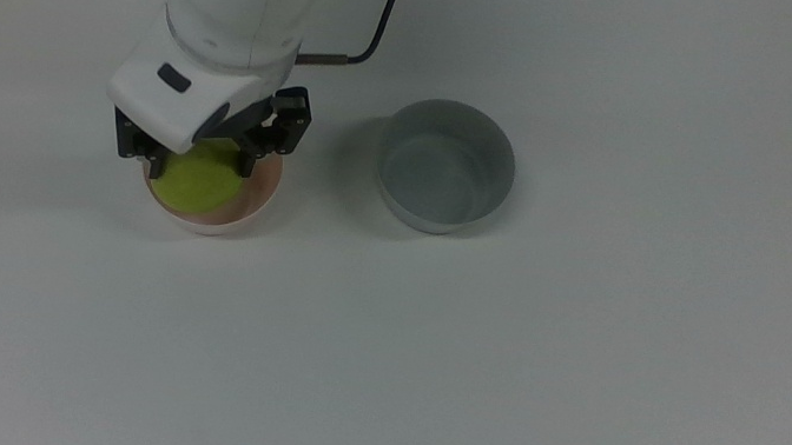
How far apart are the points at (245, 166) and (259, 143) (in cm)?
3.0
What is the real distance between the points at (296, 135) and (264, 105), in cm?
8.4
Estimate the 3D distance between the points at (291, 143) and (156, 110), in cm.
18.4
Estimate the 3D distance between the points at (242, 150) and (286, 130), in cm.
3.7
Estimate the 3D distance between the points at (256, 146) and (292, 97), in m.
0.048
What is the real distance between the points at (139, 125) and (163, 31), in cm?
5.9
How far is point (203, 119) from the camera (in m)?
0.623
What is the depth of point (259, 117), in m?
0.712
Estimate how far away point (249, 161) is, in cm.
81.2
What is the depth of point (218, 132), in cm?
70.3
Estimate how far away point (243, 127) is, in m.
0.706
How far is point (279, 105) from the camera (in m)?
0.753
